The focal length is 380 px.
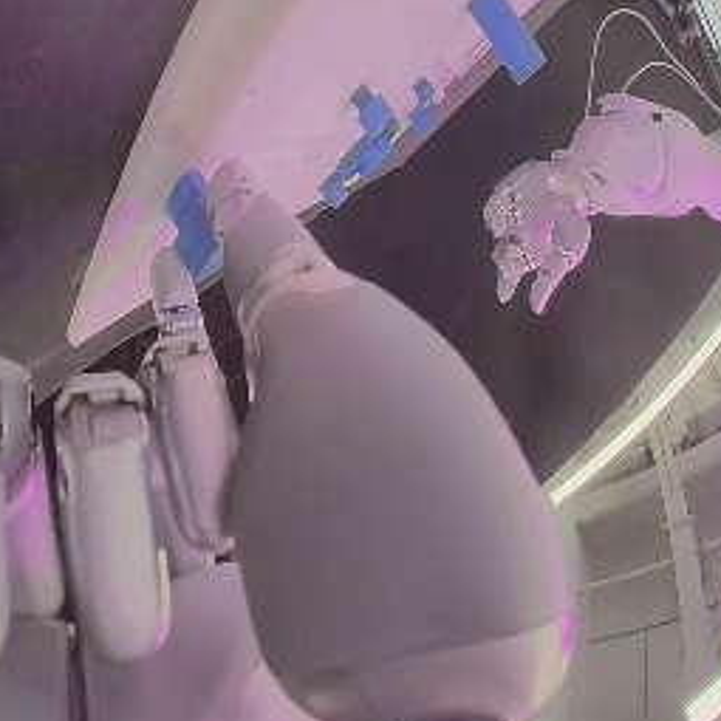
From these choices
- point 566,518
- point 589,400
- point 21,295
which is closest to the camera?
point 21,295

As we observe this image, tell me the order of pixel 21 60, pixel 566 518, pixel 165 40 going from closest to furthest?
pixel 21 60 → pixel 165 40 → pixel 566 518

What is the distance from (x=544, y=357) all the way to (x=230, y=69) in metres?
1.365

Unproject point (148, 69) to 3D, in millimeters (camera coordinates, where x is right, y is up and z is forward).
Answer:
(-48, 56, 69)

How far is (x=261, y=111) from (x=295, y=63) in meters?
0.015

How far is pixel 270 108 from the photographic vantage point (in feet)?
0.311

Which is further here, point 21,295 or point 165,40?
point 21,295

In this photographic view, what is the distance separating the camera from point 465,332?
4.168ft

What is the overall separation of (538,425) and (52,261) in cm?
146.5

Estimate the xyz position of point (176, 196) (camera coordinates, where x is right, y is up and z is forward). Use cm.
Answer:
(-6.1, 4.5, 11.3)

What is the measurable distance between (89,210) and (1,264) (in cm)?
3.0

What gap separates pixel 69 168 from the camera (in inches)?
2.80

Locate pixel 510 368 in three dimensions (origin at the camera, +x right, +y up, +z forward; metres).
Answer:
(0.521, -0.027, 1.288)

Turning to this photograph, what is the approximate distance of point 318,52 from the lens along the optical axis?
8.8 centimetres

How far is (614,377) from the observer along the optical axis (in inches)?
48.93

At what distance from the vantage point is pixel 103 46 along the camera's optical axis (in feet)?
0.174

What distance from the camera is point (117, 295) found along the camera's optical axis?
148 mm

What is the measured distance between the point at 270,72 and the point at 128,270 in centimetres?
10.1

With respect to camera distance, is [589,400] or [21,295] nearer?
[21,295]

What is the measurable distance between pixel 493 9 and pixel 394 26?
0.063 meters

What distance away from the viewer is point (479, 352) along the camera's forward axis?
128.4 cm

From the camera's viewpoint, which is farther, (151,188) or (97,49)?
(151,188)

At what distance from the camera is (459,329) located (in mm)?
1268
